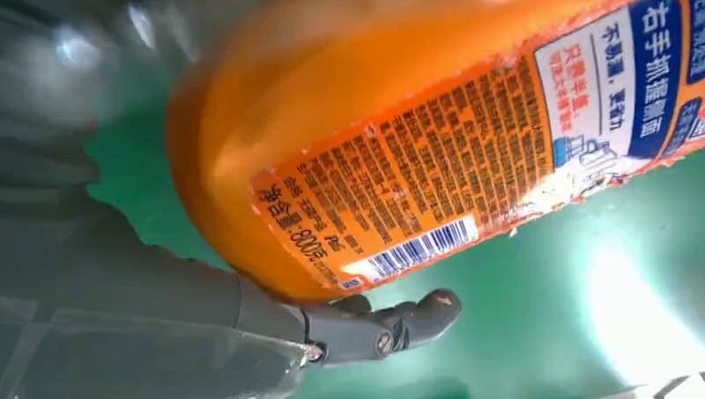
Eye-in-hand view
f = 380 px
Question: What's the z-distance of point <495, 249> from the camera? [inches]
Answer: Depth: 9.0 in.

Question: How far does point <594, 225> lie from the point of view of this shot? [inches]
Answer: I'd estimate 8.8 in.

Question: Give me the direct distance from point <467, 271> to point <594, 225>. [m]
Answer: Somewhere around 0.081 m.

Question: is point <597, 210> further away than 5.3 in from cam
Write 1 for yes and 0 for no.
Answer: 1

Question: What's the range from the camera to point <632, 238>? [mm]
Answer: Roughly 245 mm.

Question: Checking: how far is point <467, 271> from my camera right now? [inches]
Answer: The camera is 9.8 in from point <467, 271>.

